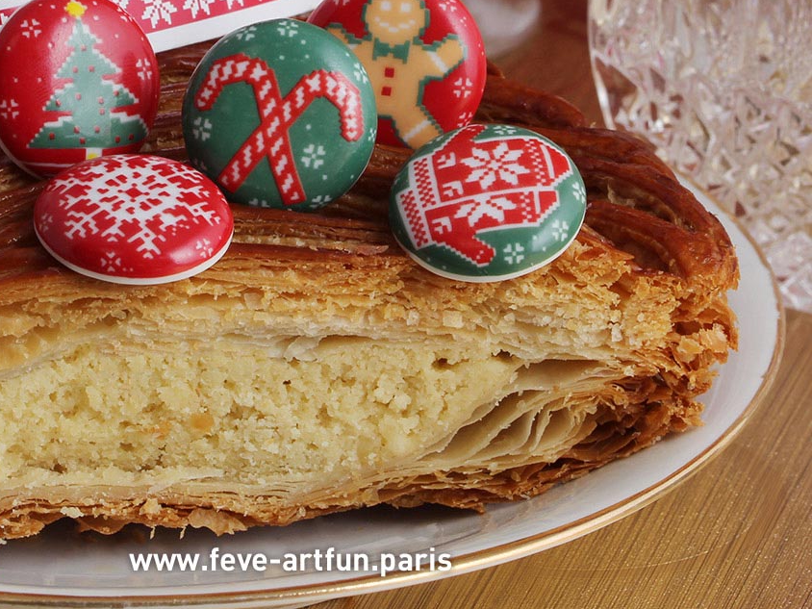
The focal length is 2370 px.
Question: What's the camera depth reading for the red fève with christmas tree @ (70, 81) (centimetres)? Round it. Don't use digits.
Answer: thirty-one centimetres

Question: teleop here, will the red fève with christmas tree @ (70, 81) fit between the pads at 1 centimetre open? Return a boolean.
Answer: false

